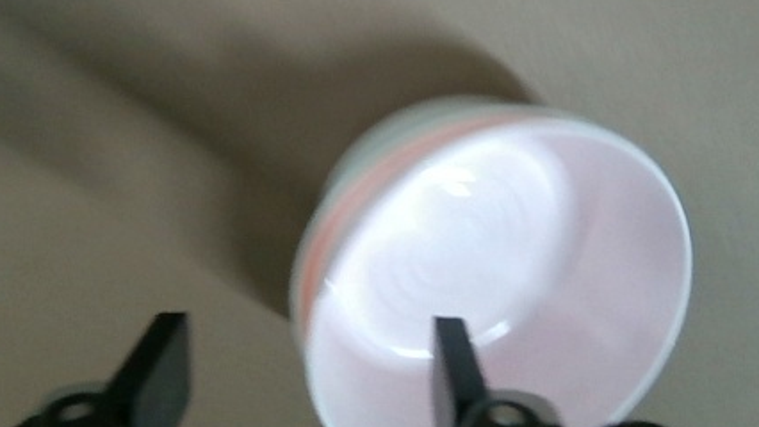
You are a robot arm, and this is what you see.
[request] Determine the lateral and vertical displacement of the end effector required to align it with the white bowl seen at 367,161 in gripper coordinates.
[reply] 1.5 cm right and 4.5 cm up
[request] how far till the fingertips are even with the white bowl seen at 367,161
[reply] 4.6 cm
